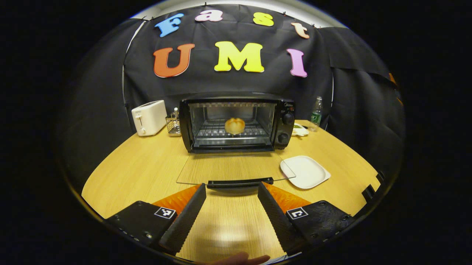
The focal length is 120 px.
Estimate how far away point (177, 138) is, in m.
0.44
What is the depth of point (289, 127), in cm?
32.4
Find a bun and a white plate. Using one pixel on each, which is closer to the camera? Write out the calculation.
Bun: at (235, 124), depth ~ 38.3 cm
White plate: at (312, 174), depth ~ 25.5 cm
Depths: 25.5 < 38.3
Answer: white plate
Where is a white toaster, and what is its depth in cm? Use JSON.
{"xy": [149, 113], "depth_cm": 41.0}
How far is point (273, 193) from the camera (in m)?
0.11
